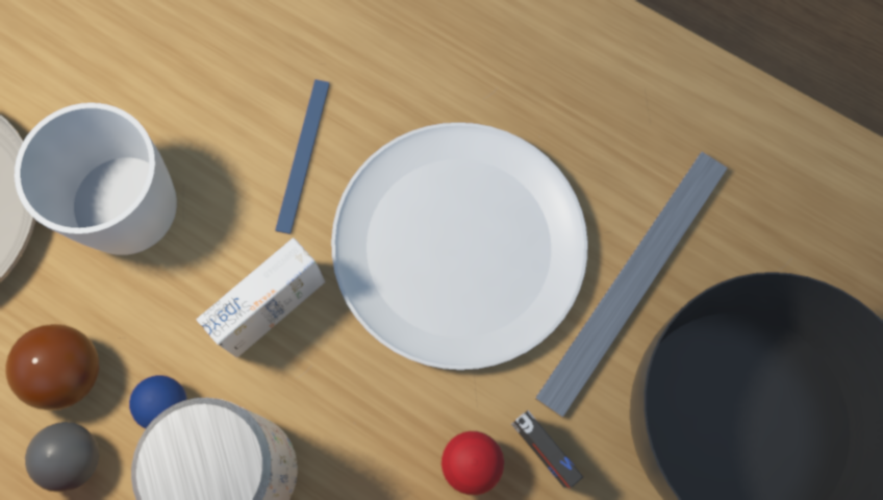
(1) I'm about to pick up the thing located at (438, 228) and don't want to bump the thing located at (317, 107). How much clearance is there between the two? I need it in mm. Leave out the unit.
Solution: 31
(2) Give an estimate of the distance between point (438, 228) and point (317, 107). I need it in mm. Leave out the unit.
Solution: 125
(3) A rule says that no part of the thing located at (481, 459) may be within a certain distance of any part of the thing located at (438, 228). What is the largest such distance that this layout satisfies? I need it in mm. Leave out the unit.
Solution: 40
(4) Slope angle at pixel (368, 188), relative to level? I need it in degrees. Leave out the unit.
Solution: 26
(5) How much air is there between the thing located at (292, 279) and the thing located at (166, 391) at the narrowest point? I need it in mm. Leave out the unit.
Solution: 36
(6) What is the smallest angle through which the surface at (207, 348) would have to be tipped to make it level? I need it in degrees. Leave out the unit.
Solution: 0
